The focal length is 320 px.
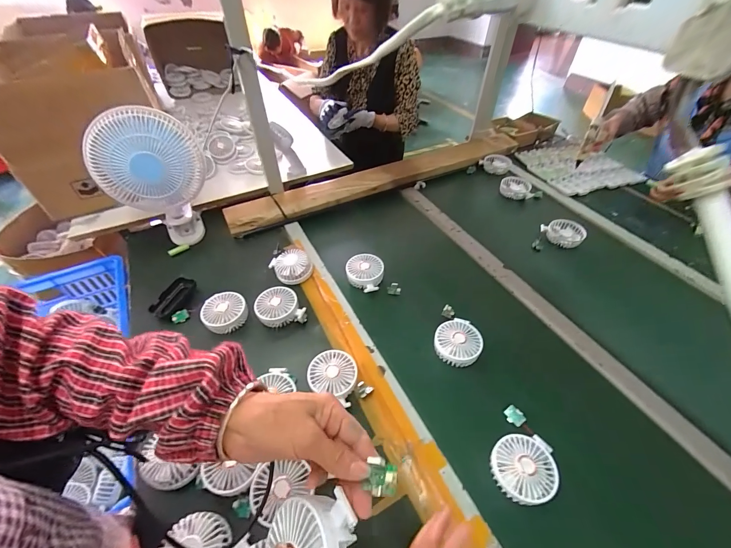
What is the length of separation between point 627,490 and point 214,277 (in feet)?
3.203

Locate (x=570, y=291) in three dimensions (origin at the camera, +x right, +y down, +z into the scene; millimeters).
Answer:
(500, 44, 776)

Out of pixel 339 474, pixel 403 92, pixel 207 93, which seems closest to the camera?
pixel 339 474

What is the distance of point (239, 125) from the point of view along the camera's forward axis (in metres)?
1.200

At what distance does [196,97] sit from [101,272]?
3.564 ft

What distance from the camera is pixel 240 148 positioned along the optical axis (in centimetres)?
111.5

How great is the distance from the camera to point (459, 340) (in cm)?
60.9

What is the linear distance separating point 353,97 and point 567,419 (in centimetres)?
125.1

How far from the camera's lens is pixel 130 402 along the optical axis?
9.96 inches

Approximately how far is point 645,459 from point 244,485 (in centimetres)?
62.3

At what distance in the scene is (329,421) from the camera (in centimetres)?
27.5

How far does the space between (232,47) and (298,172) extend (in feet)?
1.229

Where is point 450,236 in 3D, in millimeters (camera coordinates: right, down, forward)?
(227, -100, 850)

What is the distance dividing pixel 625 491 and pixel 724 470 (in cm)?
14.4

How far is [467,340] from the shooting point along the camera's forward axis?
607 millimetres

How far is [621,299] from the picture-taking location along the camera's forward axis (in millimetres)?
706

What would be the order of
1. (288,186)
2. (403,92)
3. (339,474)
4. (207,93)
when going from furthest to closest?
1. (207,93)
2. (403,92)
3. (288,186)
4. (339,474)

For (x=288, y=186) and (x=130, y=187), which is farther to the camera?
(x=288, y=186)

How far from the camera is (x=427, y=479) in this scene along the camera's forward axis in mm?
479

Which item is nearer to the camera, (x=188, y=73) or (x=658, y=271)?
(x=658, y=271)

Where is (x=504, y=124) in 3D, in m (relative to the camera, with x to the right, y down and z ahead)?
(0.518, -0.560, 1.190)

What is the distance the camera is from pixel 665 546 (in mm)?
448

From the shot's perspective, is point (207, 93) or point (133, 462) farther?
point (207, 93)
